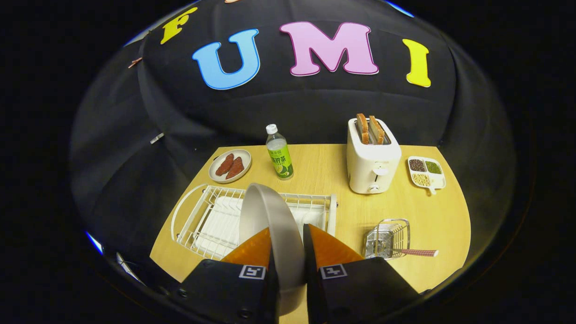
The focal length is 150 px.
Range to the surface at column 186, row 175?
around 91.1 cm
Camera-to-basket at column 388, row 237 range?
around 27.0 cm
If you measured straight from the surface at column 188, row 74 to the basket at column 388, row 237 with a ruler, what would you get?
around 104.0 cm
